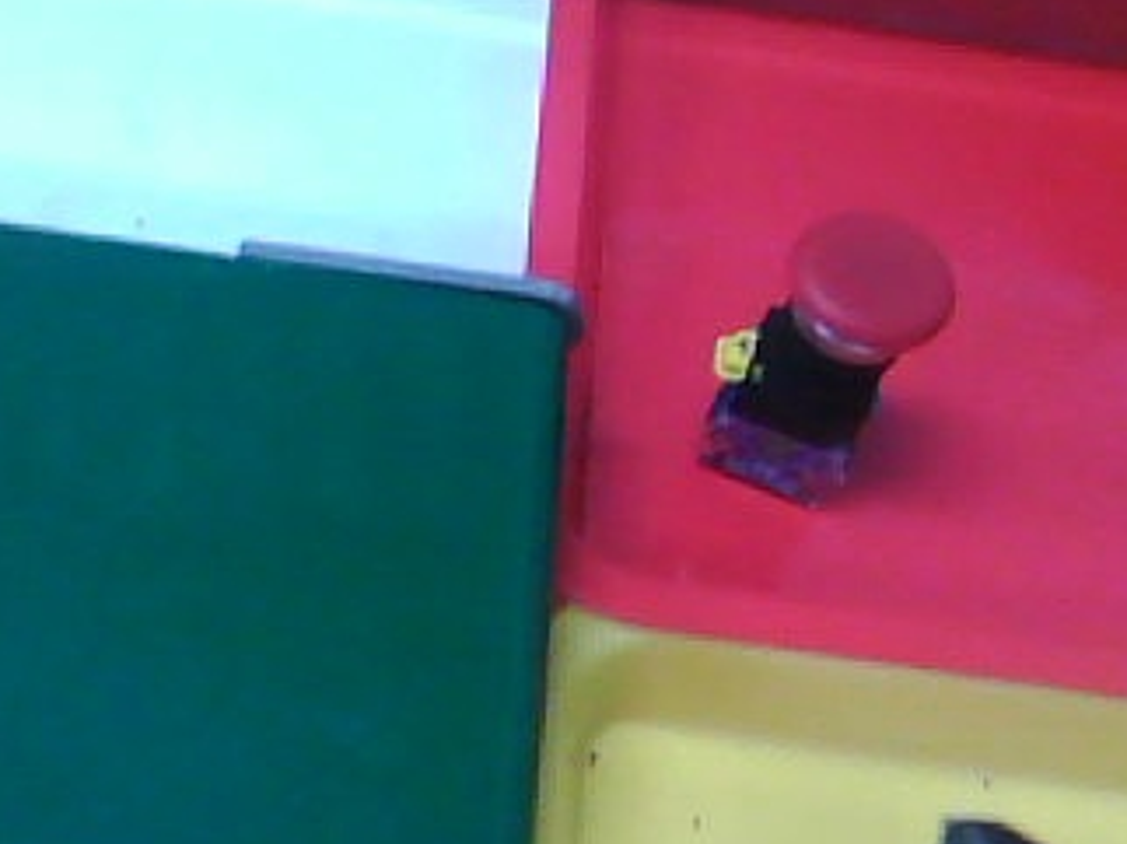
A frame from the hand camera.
If the camera had to face away from the red button at (873,281), which way would it rotate, left or right? left
Someone facing the camera is told to glance toward the red button at (873,281). With 12 o'clock straight ahead, should they glance nearer 9 o'clock or 3 o'clock? 9 o'clock
